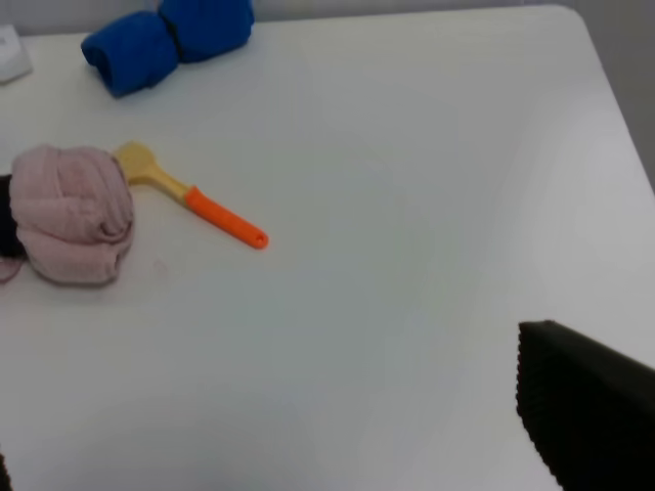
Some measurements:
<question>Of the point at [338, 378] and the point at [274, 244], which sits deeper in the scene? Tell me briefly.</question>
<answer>The point at [274, 244].</answer>
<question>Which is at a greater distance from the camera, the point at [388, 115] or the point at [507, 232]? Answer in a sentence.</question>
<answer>My answer is the point at [388, 115].</answer>
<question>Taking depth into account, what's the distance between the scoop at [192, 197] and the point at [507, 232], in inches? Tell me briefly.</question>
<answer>Around 9 inches, point to point.</answer>
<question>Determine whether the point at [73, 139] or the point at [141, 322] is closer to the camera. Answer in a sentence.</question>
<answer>I'd say the point at [141, 322].</answer>
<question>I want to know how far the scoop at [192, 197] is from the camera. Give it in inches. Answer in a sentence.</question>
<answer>It's roughly 17 inches from the lens.</answer>
